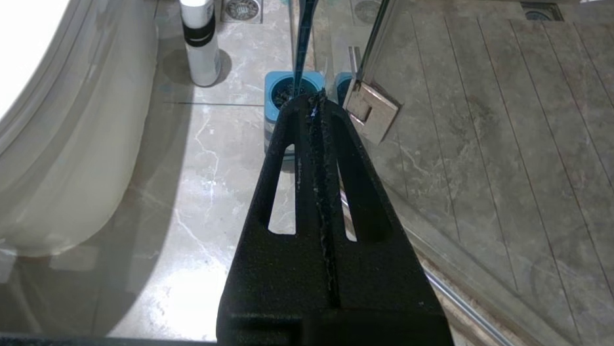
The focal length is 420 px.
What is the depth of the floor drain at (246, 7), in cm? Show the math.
Actual size ≈ 8.5 cm
Edge pixels: (223, 7), (260, 8)
Size in pixels = √((260 − 223)² + (8 − 7)²) = 37 px
Depth = focal length × actual size ÷ size in pixels = 420 × 8.5 ÷ 37 = 96.5 cm
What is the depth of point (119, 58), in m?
0.64
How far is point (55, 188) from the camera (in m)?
0.52
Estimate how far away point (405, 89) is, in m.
0.45
